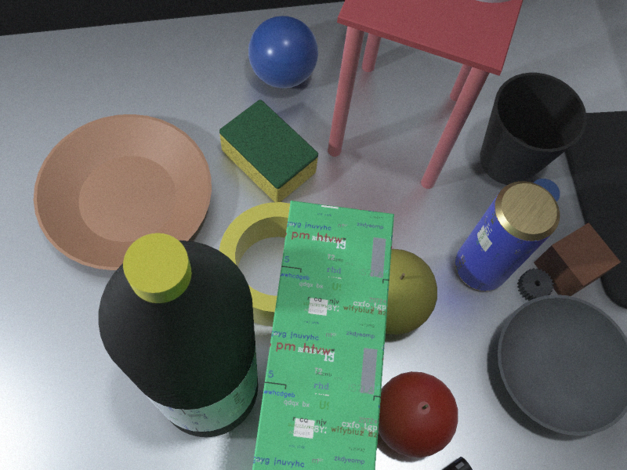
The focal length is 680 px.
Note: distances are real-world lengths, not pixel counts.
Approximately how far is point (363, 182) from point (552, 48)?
0.944 ft

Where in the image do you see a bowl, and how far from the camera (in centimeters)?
(565, 364), 62.7 centimeters

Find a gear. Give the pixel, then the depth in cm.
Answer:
(534, 284), 64.7 cm

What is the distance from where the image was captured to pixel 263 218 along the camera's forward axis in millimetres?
618

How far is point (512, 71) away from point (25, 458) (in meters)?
0.63

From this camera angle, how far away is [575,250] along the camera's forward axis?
627 mm

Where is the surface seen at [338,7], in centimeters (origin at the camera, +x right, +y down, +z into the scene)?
(2.9, -26.3, 78.1)

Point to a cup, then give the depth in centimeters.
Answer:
(532, 122), 69.6 centimeters

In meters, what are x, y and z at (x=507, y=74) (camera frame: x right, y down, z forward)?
(0.217, -0.180, 0.758)

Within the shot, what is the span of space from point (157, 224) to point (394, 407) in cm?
28.5

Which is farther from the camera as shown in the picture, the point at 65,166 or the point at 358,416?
the point at 65,166

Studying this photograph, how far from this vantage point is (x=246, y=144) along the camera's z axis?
2.156 feet

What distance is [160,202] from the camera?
666 mm

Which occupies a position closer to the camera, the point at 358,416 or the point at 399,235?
the point at 358,416

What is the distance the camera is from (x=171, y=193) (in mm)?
670

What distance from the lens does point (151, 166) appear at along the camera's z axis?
2.233 feet

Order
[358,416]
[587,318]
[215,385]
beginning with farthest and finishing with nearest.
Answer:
[587,318], [215,385], [358,416]

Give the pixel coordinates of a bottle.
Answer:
[183, 332]

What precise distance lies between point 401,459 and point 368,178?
27.6 cm

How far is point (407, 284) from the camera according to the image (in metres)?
0.58

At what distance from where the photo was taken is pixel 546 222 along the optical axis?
1.763 feet
